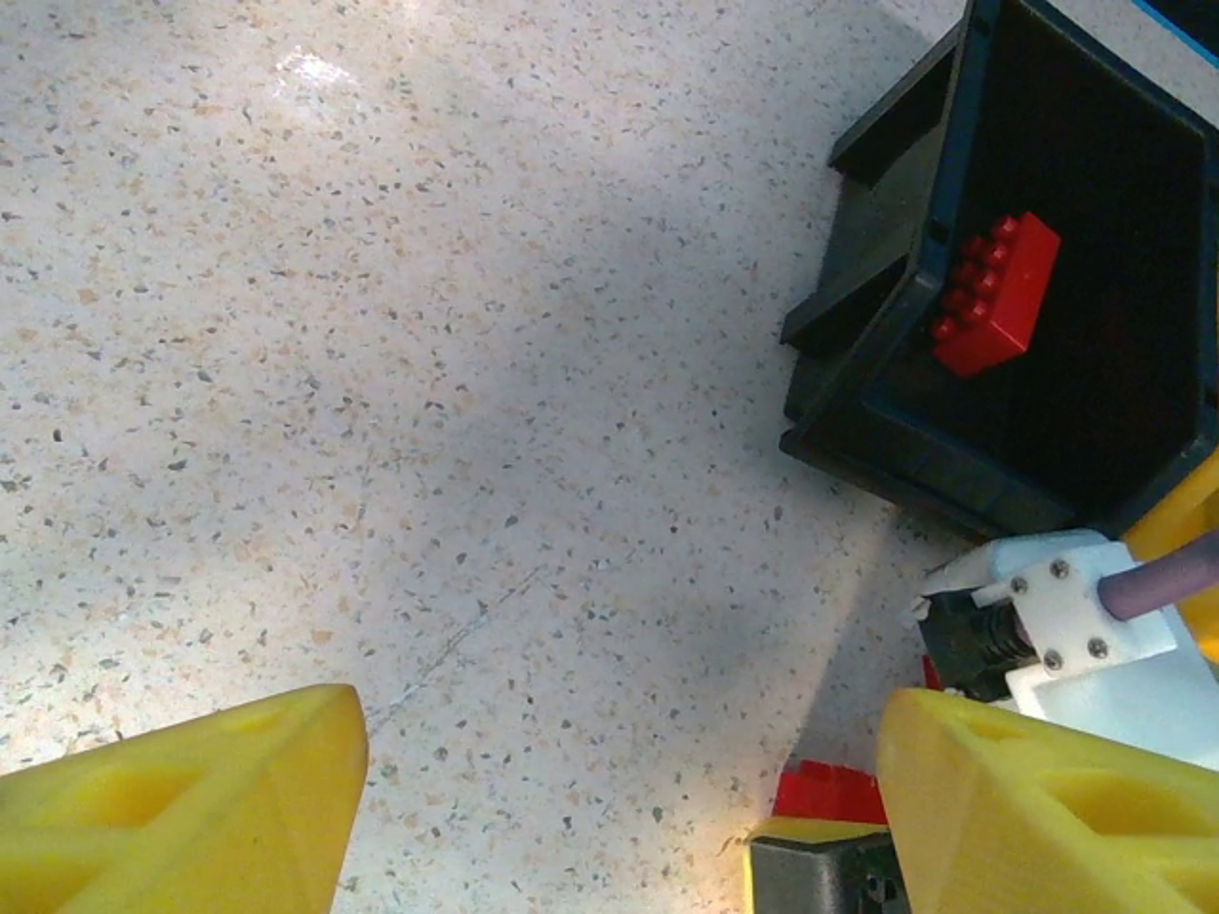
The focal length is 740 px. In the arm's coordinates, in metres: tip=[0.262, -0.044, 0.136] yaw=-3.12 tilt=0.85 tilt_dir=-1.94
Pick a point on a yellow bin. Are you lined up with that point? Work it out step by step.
Yellow bin: at (1187, 513)
Where the gripper would land, going straight down: (443, 701)
Gap right in the image ≈ 0.227 m
Gap up in the image ≈ 0.060 m
Image right, in the arm's axes = (cos(yaw), sin(yaw)) = (cos(-3.12), sin(-3.12)) = (-1.000, -0.022)
Image up, in the arm's axes = (-sin(yaw), cos(yaw)) = (0.022, -1.000)
Move = gap right × image right + gap up × image up = 0.227 × (-1.000, -0.022) + 0.060 × (0.022, -1.000) = (-0.226, -0.065) m
Target = tip + move = (0.262, -0.044) + (-0.226, -0.065) = (0.036, -0.109) m
Distance to move = √((-0.226)² + (-0.065)²) = 0.235 m
Lined up (within 0.02 m)? 0.235 ≥ 0.02, so no
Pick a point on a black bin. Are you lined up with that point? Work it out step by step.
Black bin: at (1018, 119)
Where the gripper would land, going straight down: (443, 701)
Gap right in the image ≈ 0.202 m
Gap up in the image ≈ 0.221 m
Image right, in the arm's axes = (cos(yaw), sin(yaw)) = (cos(-3.12), sin(-3.12)) = (-1.000, -0.022)
Image up, in the arm's axes = (-sin(yaw), cos(yaw)) = (0.022, -1.000)
Move = gap right × image right + gap up × image up = 0.202 × (-1.000, -0.022) + 0.221 × (0.022, -1.000) = (-0.197, -0.225) m
Target = tip + move = (0.262, -0.044) + (-0.197, -0.225) = (0.065, -0.269) m
Distance to move = √((-0.197)² + (-0.225)²) = 0.299 m
Lined up (within 0.02 m)? 0.299 ≥ 0.02, so no
